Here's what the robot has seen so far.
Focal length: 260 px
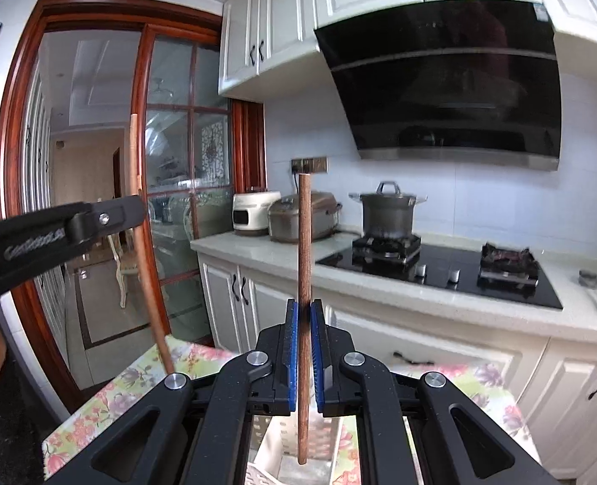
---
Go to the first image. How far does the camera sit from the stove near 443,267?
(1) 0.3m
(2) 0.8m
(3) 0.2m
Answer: (2) 0.8m
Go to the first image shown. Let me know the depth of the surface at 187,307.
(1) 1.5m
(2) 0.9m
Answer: (1) 1.5m
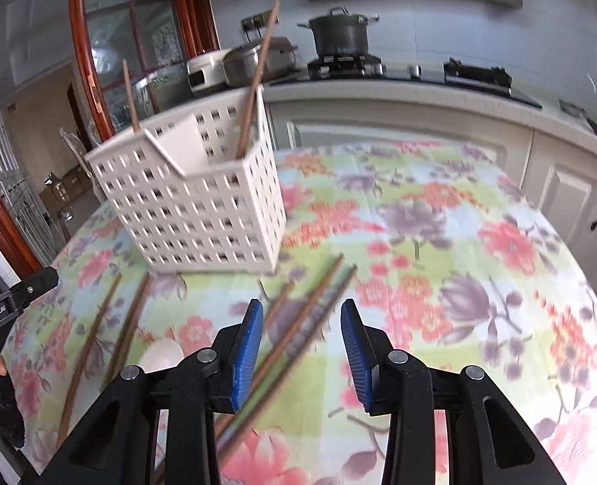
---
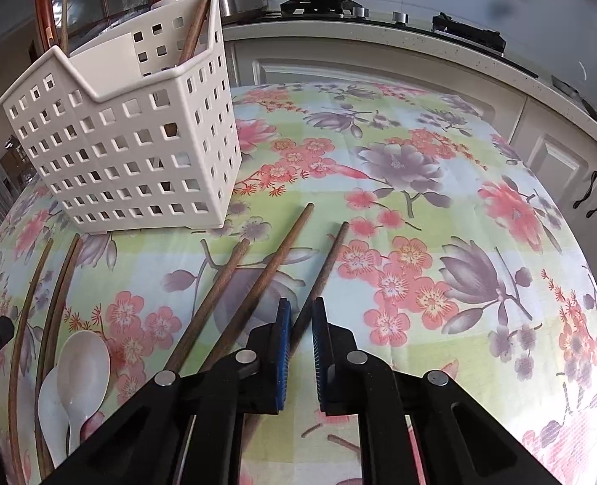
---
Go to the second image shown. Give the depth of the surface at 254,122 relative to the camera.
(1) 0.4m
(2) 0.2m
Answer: (2) 0.2m
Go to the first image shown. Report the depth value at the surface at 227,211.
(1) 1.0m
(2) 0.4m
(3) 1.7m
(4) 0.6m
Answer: (3) 1.7m
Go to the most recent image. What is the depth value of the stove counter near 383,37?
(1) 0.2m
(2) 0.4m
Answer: (2) 0.4m
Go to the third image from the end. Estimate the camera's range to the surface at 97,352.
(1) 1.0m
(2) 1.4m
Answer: (2) 1.4m
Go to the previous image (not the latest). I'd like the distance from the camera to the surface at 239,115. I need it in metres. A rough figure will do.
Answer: 0.2m.
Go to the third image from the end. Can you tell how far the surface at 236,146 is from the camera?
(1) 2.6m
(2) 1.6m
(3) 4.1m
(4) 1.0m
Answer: (2) 1.6m
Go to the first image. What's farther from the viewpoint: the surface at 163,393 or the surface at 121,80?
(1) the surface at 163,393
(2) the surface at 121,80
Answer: (2) the surface at 121,80
